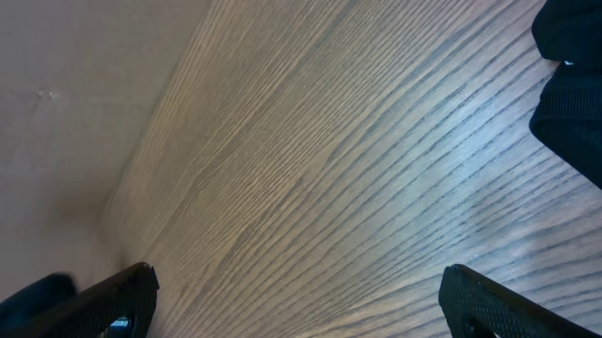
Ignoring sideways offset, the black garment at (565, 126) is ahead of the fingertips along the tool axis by 8 centimeters.
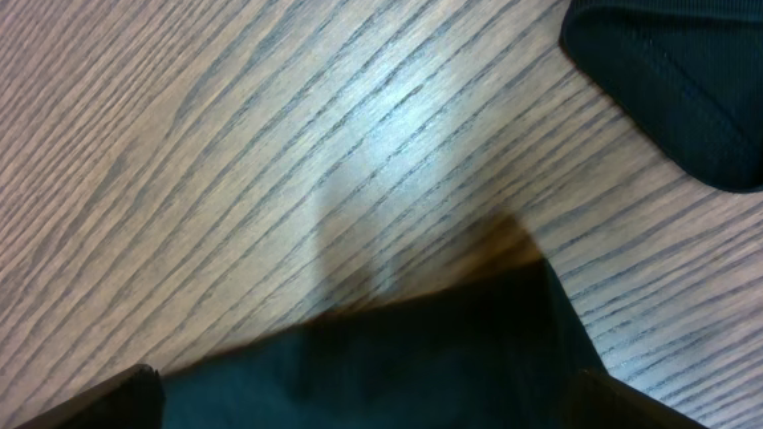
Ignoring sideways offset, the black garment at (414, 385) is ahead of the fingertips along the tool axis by 6 centimeters.
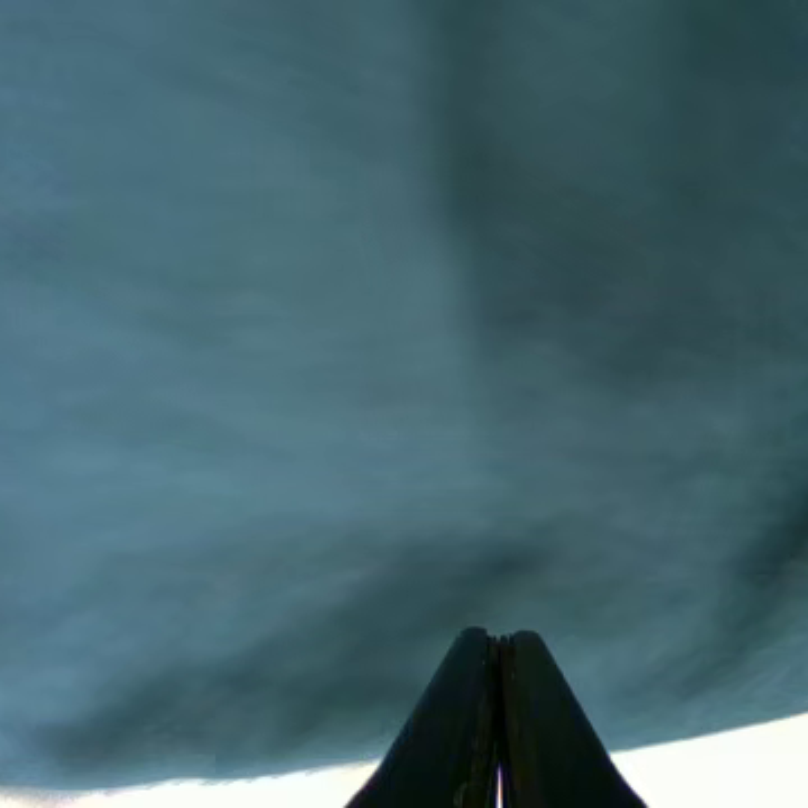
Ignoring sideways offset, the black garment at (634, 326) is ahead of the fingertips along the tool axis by 4 centimeters.
